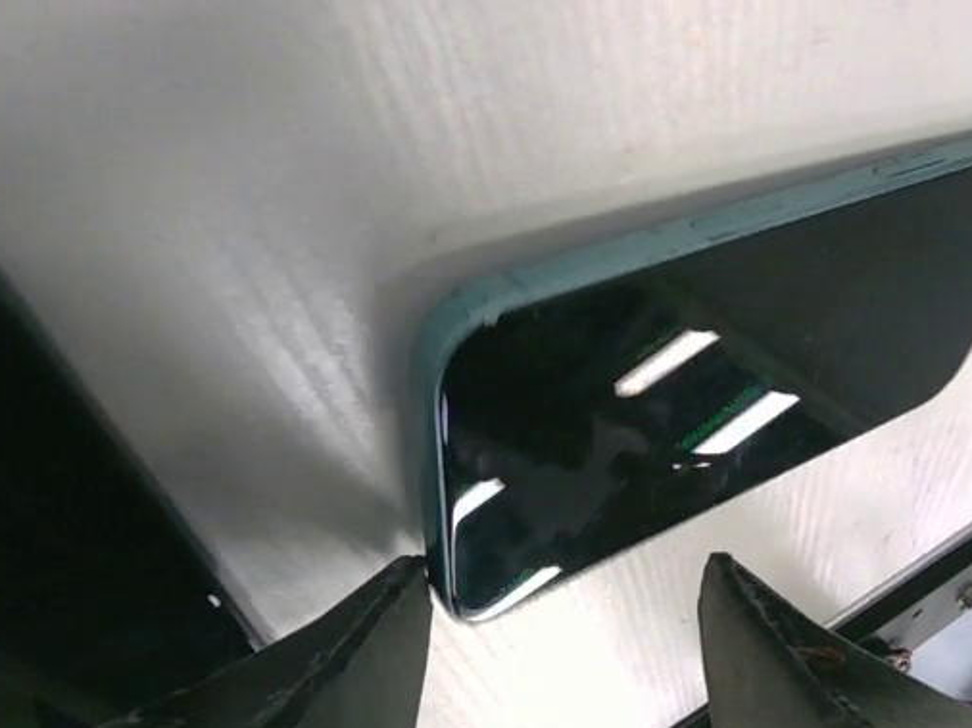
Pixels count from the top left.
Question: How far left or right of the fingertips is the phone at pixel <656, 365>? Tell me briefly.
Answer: For the phone at pixel <656, 365>: 0.6 inches to the right.

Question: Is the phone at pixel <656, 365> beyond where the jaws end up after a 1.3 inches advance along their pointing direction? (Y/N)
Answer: N

